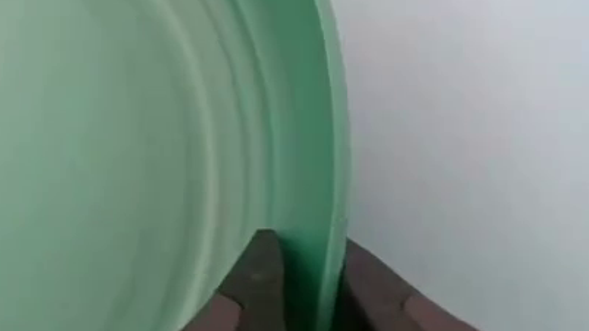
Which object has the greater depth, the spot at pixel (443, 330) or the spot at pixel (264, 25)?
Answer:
spot at pixel (264, 25)
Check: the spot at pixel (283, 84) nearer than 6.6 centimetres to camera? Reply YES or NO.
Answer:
NO
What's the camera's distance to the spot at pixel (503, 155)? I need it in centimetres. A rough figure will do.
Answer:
13
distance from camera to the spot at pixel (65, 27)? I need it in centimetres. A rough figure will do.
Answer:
13
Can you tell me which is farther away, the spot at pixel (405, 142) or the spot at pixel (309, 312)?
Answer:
spot at pixel (405, 142)
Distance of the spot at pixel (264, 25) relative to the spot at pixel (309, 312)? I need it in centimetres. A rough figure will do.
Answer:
7
